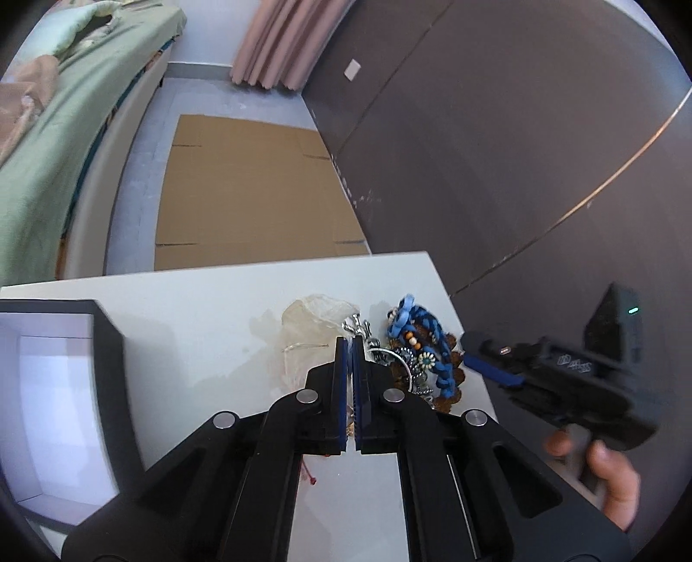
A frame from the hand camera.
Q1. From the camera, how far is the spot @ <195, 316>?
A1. 6.3 inches

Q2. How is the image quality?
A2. The scene is fairly evenly lit but a little soft, with the device on the right blurred.

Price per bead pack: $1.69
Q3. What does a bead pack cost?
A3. A bead pack costs $1.69.

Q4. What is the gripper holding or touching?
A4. Possibly a sheer pouch or some jewelry

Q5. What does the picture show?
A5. A black gripper reaches toward a pile of bracelets and a sheer pouch on a white table, with an open box on the left, a hand holding a second black device on the right, and a bed and flattened cardboard behind.

